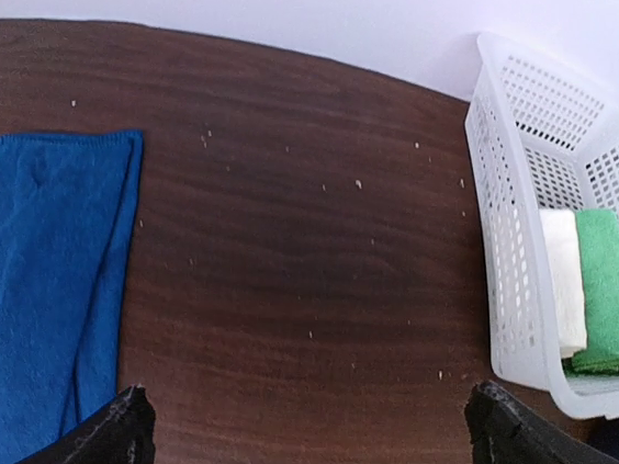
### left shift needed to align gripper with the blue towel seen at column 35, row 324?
yes

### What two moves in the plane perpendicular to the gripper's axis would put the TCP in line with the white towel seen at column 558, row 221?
The sideways and vertical offset from the gripper's axis to the white towel seen at column 558, row 221 is 8.8in to the right and 1.3in down.

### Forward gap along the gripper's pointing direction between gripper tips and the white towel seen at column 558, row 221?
About 7.6in, forward only.

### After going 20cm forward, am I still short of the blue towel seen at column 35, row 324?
no

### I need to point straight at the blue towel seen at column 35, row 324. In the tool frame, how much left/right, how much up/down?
The alignment correction needed for the blue towel seen at column 35, row 324 in the tool frame is 7.3in to the left and 2.4in down.

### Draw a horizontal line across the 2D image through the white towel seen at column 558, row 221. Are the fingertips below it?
Yes.

